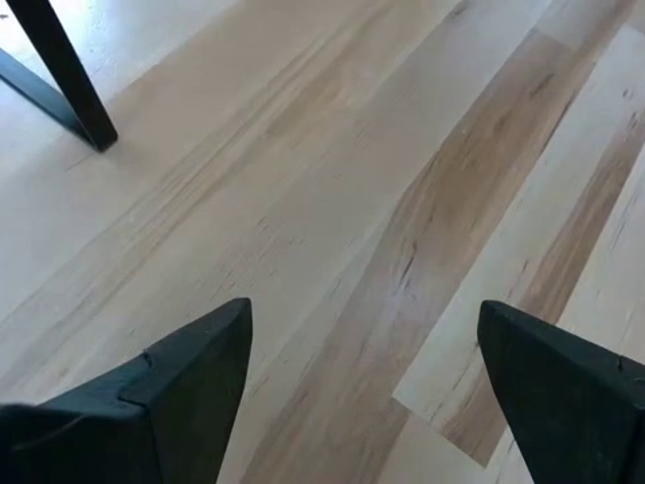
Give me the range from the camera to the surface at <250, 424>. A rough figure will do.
6 inches.
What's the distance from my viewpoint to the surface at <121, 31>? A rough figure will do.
9 inches.
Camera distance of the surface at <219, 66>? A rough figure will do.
9 inches.
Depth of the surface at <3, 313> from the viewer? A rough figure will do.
7 inches.
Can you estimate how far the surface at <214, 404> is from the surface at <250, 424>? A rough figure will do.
4 inches.
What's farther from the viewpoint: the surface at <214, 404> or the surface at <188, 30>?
The surface at <188, 30>.
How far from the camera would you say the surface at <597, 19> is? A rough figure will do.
10 inches.
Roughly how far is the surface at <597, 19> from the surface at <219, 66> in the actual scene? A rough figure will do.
9 inches.
